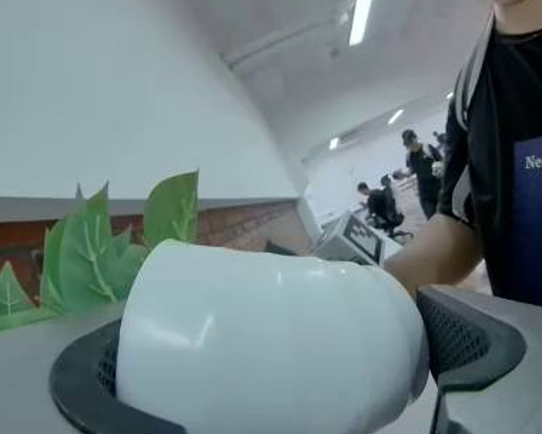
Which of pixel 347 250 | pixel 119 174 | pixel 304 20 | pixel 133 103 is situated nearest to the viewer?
pixel 347 250

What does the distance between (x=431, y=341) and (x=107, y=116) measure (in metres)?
0.53

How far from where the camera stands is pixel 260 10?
1.52 metres

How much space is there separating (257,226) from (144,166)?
3.284 ft

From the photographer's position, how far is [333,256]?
22.5 cm

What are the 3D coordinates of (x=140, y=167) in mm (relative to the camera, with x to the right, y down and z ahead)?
(-267, -93, 405)

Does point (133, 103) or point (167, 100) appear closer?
point (133, 103)

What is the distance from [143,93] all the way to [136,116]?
0.11 m

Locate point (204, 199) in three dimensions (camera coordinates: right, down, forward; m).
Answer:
(-0.193, -0.049, 0.622)

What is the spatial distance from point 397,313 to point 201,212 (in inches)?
32.79

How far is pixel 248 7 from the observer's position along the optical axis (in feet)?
4.78

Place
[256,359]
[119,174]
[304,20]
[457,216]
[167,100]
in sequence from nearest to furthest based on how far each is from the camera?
[256,359], [457,216], [119,174], [167,100], [304,20]

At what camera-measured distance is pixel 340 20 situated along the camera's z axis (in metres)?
1.50

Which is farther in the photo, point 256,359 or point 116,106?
point 116,106

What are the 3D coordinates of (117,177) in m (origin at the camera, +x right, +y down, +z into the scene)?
(-0.269, -0.061, 0.339)

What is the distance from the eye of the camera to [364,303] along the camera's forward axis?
0.207ft

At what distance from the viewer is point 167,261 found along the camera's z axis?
0.219 ft

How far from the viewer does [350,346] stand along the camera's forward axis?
2.15 inches

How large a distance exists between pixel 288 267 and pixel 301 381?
0.03 metres

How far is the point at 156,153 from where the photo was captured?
1.547 ft

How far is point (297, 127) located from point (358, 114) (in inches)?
39.25

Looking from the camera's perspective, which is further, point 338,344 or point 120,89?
point 120,89

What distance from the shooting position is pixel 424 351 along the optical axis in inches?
2.43
